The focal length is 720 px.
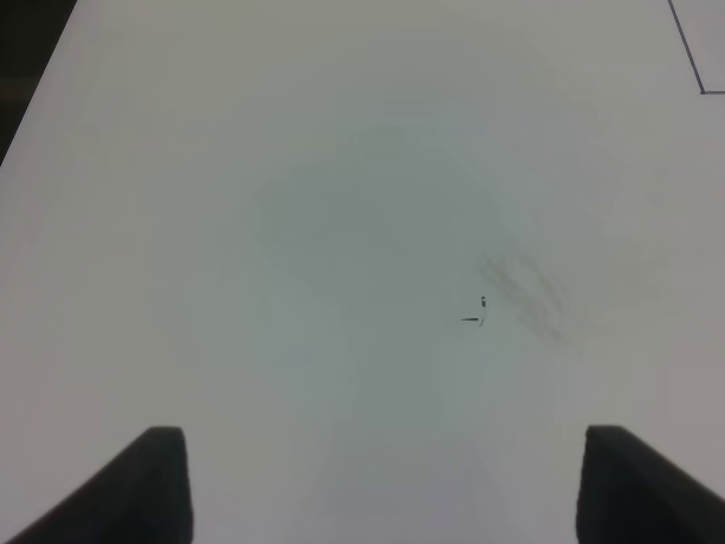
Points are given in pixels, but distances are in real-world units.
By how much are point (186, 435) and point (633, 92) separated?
1.244 ft

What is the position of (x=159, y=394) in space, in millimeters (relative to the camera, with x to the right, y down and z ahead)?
(-105, 63, 374)

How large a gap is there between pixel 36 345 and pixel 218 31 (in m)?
0.287

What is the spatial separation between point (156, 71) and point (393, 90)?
0.173m

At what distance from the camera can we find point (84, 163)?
0.472 metres

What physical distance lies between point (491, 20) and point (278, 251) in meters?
0.273

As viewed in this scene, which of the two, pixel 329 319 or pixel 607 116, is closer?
pixel 329 319

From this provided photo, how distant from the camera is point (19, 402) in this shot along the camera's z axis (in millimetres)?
371

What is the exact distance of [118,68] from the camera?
0.531 metres

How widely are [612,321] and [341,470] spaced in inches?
6.74

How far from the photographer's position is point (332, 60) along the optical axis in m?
0.534

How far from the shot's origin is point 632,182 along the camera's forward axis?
1.504ft

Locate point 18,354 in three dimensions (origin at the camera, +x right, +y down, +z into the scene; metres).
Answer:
(-0.183, 0.044, 0.388)

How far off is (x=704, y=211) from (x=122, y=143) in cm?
37.5

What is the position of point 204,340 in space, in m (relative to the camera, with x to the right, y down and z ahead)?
(-0.086, 0.037, 0.393)

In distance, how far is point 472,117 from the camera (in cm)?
49.6

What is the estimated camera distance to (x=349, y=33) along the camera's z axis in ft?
1.816

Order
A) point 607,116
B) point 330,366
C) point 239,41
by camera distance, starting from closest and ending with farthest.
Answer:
point 330,366
point 607,116
point 239,41

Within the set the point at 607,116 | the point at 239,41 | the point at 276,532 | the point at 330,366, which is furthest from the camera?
the point at 239,41

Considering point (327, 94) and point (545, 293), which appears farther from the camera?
point (327, 94)

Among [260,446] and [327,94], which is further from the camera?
[327,94]

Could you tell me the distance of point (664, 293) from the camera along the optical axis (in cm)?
40.9

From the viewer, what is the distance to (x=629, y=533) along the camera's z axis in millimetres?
102
